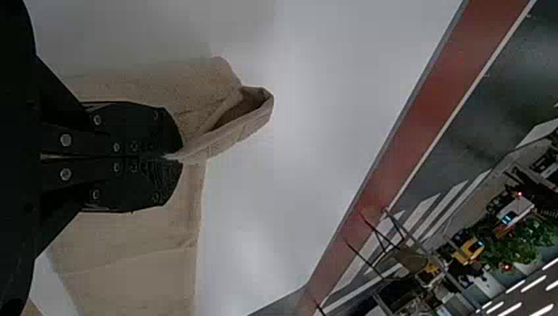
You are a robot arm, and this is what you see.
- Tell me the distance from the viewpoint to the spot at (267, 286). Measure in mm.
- Somewhere near 773 millimetres.
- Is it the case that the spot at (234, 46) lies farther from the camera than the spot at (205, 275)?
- No.
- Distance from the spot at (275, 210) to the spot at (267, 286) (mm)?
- I'd say 355 millimetres.
